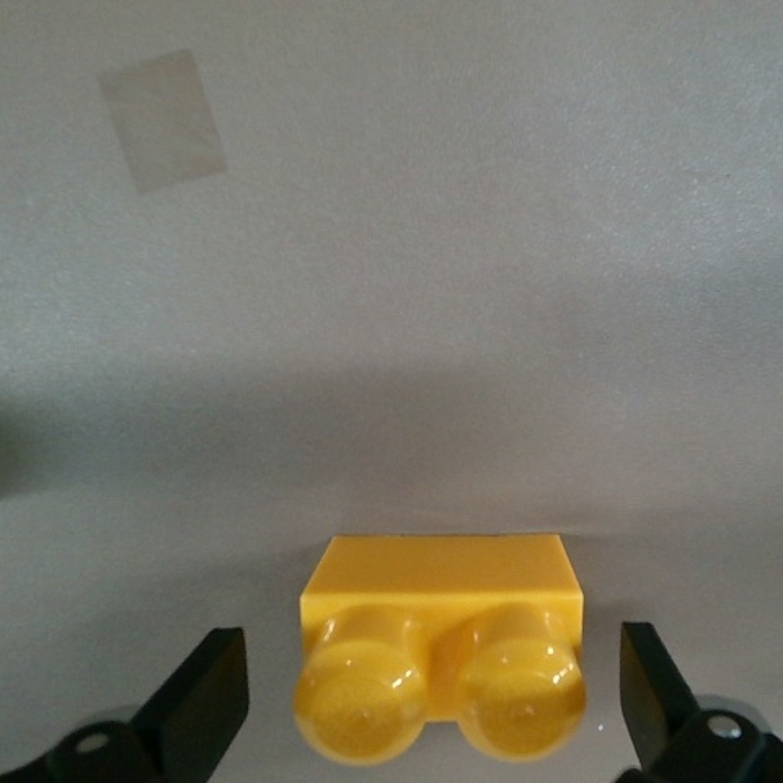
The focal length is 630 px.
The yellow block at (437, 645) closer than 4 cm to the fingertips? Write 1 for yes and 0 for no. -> 1
